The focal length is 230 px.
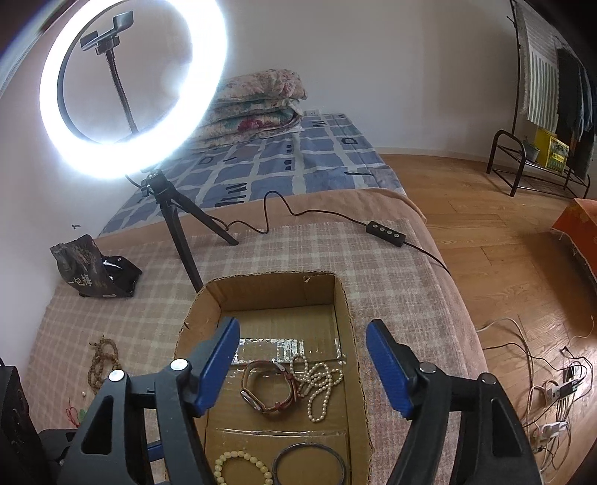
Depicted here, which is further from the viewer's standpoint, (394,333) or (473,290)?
(473,290)

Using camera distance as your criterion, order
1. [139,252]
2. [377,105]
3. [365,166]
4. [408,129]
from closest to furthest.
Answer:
[139,252] → [365,166] → [377,105] → [408,129]

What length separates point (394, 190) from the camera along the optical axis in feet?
1.626

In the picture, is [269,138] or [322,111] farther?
[322,111]

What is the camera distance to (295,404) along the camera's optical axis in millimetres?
207

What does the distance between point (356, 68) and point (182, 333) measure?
1.554m

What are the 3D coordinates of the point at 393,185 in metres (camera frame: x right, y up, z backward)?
(0.227, 0.180, -0.508)

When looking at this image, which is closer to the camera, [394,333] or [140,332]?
[394,333]

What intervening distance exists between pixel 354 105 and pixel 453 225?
3.170ft

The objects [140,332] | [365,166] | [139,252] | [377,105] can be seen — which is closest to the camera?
[140,332]

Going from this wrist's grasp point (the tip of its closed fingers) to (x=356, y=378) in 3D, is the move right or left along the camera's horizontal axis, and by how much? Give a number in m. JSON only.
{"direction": "right", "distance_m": 0.048}

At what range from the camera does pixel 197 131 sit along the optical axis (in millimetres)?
869

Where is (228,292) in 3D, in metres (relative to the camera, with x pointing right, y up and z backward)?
(-0.089, -0.041, -0.276)

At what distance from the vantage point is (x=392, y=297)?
28.7 centimetres

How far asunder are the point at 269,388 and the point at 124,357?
24.6cm

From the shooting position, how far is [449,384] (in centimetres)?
5.8

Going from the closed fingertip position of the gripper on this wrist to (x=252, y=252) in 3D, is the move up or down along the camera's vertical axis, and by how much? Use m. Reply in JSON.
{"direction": "up", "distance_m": 0.049}

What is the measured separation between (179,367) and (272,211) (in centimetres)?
41.7

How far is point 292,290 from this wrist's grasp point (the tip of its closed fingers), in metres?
0.144

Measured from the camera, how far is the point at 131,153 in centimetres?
19.5

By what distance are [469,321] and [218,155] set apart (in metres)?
0.987

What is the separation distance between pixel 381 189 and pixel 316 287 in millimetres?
331

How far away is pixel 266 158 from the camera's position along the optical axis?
740mm

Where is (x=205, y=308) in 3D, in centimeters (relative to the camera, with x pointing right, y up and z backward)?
(-11.7, -6.1, -26.2)

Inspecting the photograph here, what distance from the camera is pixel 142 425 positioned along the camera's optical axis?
52mm

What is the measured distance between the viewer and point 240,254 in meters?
0.385

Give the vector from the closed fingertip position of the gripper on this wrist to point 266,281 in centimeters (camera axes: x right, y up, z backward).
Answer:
(-4.0, 1.1, -13.6)
